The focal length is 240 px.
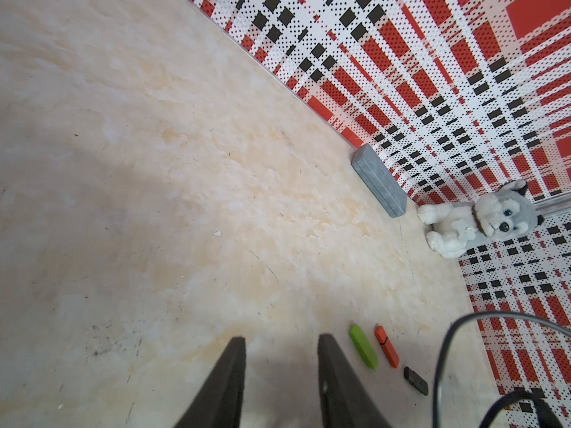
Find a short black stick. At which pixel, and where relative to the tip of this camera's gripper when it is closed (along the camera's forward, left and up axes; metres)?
[415, 381], offset (0.284, -0.203, -0.193)

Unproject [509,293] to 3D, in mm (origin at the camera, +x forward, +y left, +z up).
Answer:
(724, -658, -220)

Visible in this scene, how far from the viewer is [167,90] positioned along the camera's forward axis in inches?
10.94

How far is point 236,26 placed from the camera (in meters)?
0.427

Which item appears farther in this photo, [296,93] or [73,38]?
[296,93]

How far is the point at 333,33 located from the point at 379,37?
82 mm

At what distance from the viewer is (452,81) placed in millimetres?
480

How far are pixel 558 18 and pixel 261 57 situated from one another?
0.484 metres

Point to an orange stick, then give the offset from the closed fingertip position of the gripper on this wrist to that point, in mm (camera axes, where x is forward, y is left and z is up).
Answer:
[386, 346], offset (268, -152, -136)

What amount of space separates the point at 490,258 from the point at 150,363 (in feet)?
3.200

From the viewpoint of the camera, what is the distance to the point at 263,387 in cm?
22.9

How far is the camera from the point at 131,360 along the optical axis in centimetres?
17.3

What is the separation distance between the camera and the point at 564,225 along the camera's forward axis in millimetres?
688

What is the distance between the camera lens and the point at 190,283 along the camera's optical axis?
21.9 cm

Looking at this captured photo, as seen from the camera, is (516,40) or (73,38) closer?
(73,38)

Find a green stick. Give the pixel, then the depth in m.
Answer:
[363,346], 0.329 m

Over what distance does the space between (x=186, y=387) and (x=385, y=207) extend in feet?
1.600

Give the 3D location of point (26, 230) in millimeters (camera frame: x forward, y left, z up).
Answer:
(161, 178, -11)

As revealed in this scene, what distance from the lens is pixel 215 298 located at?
0.751ft

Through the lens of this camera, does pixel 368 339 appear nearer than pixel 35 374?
No
